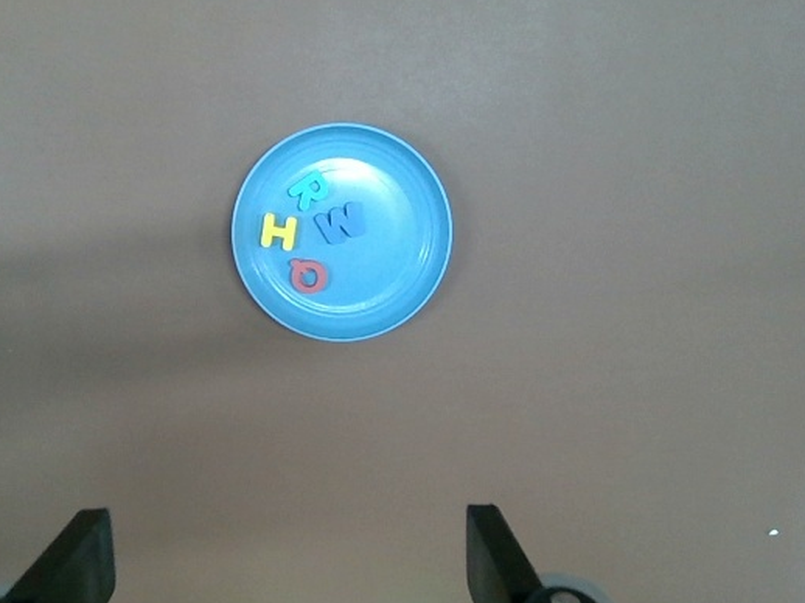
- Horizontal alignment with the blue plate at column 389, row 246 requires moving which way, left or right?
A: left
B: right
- B: right
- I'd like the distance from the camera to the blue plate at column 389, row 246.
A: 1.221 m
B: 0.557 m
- B: 0.557 m
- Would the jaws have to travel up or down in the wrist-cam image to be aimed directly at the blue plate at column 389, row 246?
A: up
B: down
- A: up
